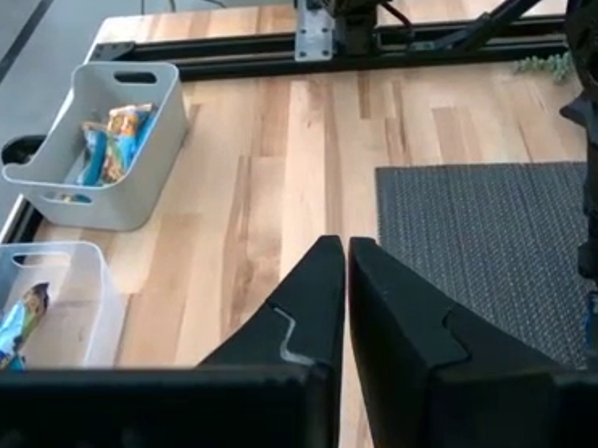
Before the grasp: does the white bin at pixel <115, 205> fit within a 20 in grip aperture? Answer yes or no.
Yes
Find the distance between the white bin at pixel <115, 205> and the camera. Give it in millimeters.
Approximately 522 mm.
